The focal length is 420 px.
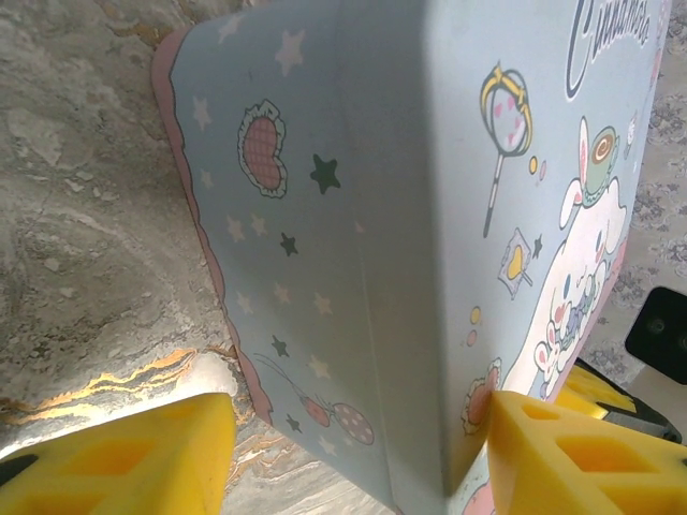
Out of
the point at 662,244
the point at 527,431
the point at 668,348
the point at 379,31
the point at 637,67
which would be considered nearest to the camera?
the point at 379,31

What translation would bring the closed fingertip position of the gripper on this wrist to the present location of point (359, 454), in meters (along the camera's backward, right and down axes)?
(-0.005, 0.002, 0.012)

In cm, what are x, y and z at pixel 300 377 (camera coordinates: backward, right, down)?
(-10.3, -1.0, 2.9)

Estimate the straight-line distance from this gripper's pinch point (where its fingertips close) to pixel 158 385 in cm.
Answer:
5.4

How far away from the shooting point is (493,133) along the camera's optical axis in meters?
0.061

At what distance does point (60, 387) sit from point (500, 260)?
98 mm

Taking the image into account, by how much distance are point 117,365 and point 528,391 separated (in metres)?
0.104

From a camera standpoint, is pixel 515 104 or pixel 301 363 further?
pixel 301 363

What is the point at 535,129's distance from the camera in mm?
72

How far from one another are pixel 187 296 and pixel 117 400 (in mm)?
30

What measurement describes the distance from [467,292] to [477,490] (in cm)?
5.4

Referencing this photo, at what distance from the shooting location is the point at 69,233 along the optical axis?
0.291 feet

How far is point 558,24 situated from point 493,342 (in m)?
0.057

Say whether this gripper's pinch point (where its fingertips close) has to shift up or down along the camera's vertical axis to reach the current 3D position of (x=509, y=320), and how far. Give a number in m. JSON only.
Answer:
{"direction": "up", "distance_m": 0.022}

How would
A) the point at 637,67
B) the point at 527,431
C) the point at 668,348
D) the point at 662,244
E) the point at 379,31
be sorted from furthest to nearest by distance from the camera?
1. the point at 662,244
2. the point at 668,348
3. the point at 637,67
4. the point at 527,431
5. the point at 379,31

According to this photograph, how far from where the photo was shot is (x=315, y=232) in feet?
0.240

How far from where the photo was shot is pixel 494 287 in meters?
0.075

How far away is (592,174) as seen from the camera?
0.356 ft

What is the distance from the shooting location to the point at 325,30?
55 millimetres

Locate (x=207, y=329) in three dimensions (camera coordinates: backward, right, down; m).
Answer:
(-0.121, -0.038, 0.021)

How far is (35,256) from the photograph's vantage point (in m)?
0.085

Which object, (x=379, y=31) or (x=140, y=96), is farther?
(x=140, y=96)

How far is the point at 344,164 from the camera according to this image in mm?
62

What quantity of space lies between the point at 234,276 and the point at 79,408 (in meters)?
0.047

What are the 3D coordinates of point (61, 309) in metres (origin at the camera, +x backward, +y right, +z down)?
(-0.090, -0.061, 0.011)

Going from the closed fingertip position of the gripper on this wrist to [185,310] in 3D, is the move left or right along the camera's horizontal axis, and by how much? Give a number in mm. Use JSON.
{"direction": "left", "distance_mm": 44}

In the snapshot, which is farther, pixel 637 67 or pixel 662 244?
pixel 662 244
